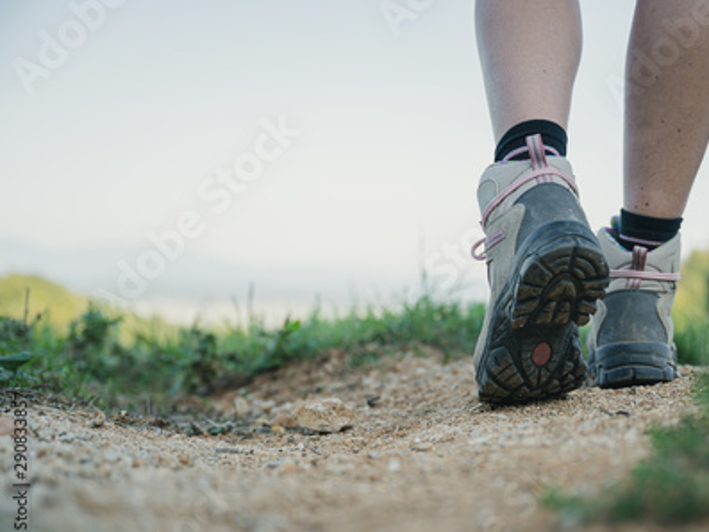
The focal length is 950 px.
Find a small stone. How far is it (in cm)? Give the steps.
Position in the image: (325, 416)
Edges: (295, 416), (352, 415)
Size in pixels = √((352 − 295)² + (416 − 415)²) = 57 px
Physical size ≈ 5.4 cm
Distance from the camera = focal length × physical size / size in pixels = 950 × 5.4 / 57 = 90.0 cm
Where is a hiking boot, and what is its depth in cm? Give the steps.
Position in the image: (533, 277)
Edges: (533, 399), (536, 134)
Size in pixels = √((536 − 533)² + (399 − 134)²) = 265 px
Physical size ≈ 21.0 cm
Distance from the camera = focal length × physical size / size in pixels = 950 × 21.0 / 265 = 75.3 cm
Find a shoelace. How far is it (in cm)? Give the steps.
Position in the image: (529, 175)
Edges: (472, 256), (550, 147)
Size in pixels = √((550 − 472)² + (256 − 147)²) = 134 px
Physical size ≈ 10.7 cm
Distance from the camera = focal length × physical size / size in pixels = 950 × 10.7 / 134 = 75.9 cm
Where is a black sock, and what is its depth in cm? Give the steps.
Position in the image: (529, 129)
Edges: (497, 145), (567, 133)
Size in pixels = √((567 − 497)² + (145 − 133)²) = 71 px
Physical size ≈ 5.7 cm
Distance from the camera = focal length × physical size / size in pixels = 950 × 5.7 / 71 = 76.3 cm
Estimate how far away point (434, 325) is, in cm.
130.1
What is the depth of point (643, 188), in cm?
82.7
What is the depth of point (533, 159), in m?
0.757
